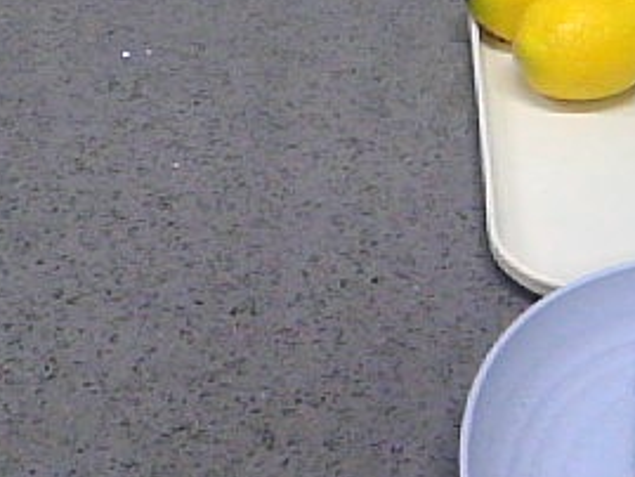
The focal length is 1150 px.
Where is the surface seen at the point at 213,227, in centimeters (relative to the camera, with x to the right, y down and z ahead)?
(-4.2, -0.4, 47.2)

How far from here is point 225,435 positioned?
0.385 metres

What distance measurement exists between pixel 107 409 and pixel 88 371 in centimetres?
1.9

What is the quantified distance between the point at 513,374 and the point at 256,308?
104mm

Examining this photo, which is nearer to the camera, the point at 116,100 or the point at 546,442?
the point at 546,442

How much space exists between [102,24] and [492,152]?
22.5 cm

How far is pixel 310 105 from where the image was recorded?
0.554 meters

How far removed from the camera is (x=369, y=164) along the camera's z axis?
51.5 centimetres

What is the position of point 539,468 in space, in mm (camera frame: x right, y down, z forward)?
(69, 71, 370)

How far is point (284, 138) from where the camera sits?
530mm

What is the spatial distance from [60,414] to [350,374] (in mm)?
98

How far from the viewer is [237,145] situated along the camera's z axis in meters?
0.522

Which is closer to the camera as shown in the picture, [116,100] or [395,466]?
[395,466]

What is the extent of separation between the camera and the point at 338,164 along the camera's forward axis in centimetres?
51.4

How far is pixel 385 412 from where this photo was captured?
0.396m

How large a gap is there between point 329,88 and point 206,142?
0.077m

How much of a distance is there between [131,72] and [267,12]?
0.097 meters

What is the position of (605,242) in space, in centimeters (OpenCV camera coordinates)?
(11.8, 0.1, 47.4)

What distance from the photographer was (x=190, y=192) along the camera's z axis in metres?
0.491

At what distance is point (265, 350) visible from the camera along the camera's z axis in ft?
1.366
